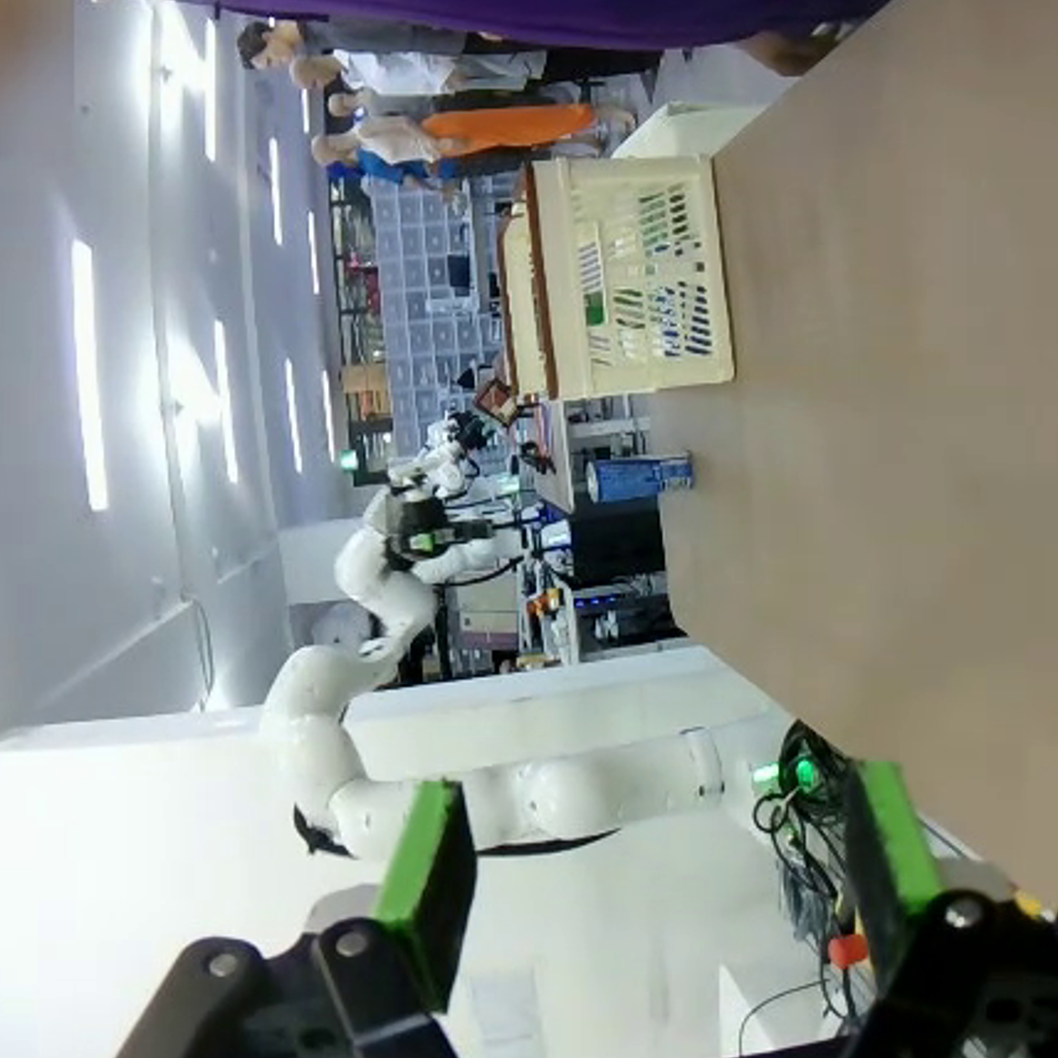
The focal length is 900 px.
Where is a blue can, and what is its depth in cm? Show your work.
Pixel: (626, 475)
Opposite edges: (586, 482), (692, 474)
Apparent size = √((692 − 586)² + (482 − 474)²) = 106 px
Real size ≈ 12.7 cm
Distance from the camera = focal length × real size ÷ apparent size = 900 × 12.7 ÷ 106 = 107.8 cm
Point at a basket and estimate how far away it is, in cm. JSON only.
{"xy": [641, 285], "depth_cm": 86.0}
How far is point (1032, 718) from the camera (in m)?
0.472
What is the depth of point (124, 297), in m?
3.082
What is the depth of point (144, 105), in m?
3.227
